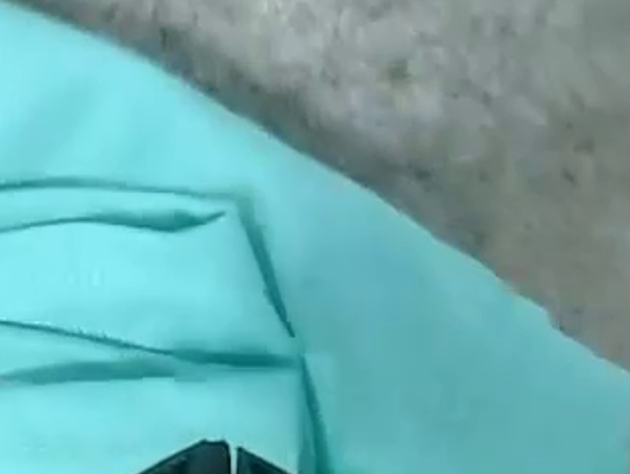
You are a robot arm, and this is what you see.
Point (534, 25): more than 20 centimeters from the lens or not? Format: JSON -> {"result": false}
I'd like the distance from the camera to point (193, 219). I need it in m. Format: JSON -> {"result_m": 0.158}
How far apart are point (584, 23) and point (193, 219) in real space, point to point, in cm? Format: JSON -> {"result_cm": 8.1}
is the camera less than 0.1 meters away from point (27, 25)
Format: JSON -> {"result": false}
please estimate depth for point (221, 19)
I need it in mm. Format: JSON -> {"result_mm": 167}
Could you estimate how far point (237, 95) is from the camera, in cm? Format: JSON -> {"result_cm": 16.9}
